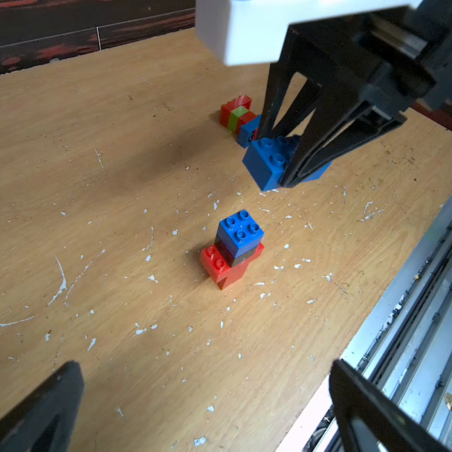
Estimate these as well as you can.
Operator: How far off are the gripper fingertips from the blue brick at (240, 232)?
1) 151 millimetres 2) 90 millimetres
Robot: 1) 151 millimetres
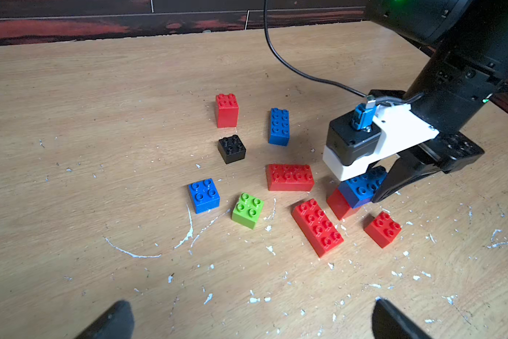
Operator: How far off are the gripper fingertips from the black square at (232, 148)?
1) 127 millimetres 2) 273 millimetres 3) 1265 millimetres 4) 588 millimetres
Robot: 2) 273 millimetres
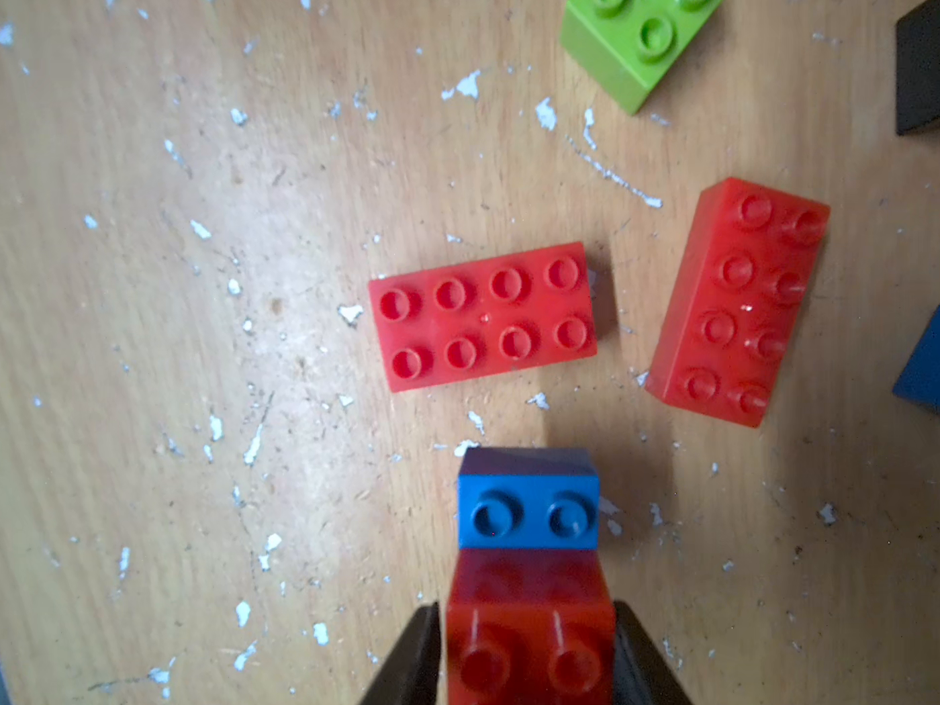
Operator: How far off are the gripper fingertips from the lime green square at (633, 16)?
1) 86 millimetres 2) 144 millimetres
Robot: 2) 144 millimetres
